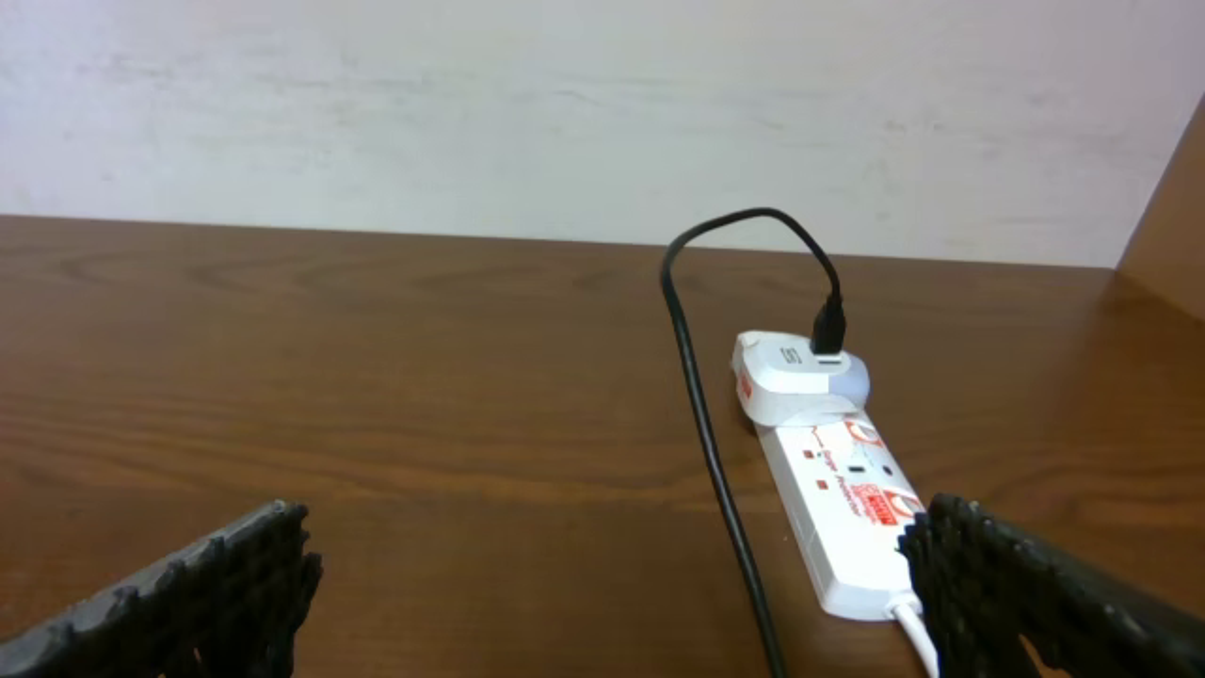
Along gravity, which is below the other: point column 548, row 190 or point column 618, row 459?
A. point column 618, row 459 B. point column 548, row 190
A.
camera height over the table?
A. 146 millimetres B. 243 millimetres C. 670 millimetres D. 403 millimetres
B.
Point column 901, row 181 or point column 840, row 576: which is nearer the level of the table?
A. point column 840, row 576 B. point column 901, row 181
A.
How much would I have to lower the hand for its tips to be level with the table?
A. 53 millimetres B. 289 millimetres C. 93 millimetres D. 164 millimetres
D.
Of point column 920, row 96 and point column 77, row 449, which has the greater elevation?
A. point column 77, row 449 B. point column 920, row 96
B.
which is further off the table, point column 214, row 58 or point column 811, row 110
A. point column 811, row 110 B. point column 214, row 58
B.
